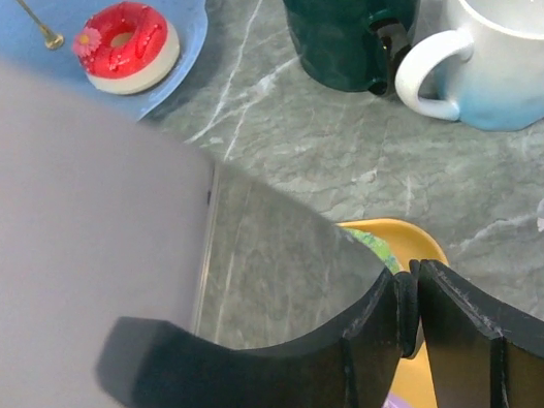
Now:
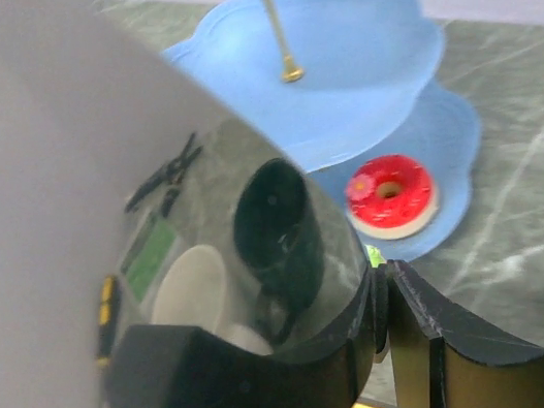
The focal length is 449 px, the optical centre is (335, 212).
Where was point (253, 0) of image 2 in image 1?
out of view
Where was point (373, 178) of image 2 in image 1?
[101, 30]
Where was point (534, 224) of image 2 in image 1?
[281, 44]
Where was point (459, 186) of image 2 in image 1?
[198, 22]
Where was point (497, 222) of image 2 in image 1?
[246, 51]
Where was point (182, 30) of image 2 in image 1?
out of view
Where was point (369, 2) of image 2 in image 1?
out of view
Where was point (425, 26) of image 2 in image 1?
out of view
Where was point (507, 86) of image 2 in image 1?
out of view
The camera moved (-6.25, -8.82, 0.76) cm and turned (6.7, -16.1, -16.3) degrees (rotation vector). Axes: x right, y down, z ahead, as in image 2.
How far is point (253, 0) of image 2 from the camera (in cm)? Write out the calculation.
Match in image 1: out of view, so can't triangulate
Depth ≈ 35.6 cm
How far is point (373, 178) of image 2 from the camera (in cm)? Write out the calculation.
Match in image 1: (101, 30)
Lens distortion: small
Without the rotation = (101, 30) rotated by (-6.7, 16.1, 16.3) degrees = (293, 66)
Shift in y = 66 - 178 = -112 px
Pixels from centre = 66 - 212 = -146 px
Depth = (focal length · move down - pixels from centre · move ahead) / shift = (449 · (-8.82) - (-146) · 0.76) / (-112) = (-3960.18 - (-110.96)) / (-112) = -3849.22 / (-112) = 34.4 cm
